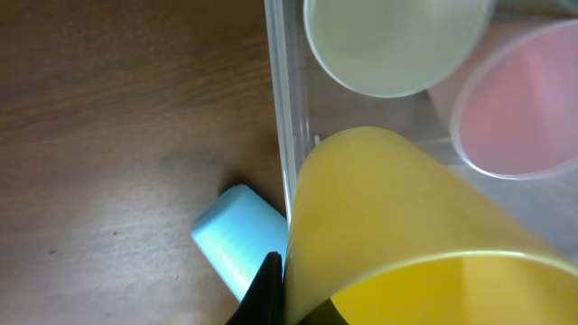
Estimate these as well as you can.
1. From the camera, how far is pixel (250, 142)? Report lengths in centimetres. Answer in JSON.
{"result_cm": 24.2}
2. How far away from the viewer does pixel (295, 138) sit? Report lengths in centimetres. Answer in JSON.
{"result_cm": 23.9}
3. Camera-to-pixel (513, 213) range? Report lengths in centimetres. Answer in JSON.
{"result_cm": 25.8}
